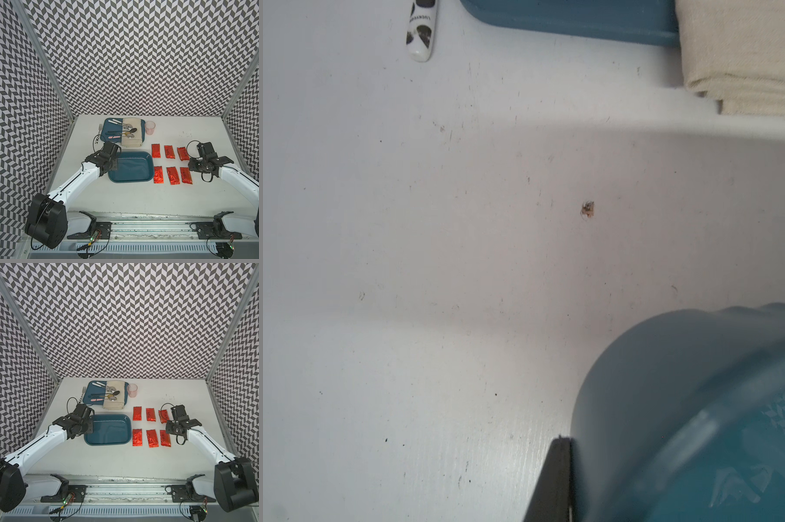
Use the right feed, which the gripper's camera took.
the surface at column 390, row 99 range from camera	9in
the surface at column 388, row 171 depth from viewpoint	9in
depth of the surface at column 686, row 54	7in
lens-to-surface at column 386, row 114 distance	9in
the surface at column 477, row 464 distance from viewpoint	8in
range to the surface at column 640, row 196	8in
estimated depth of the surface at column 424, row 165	9in
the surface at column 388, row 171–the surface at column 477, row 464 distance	8in
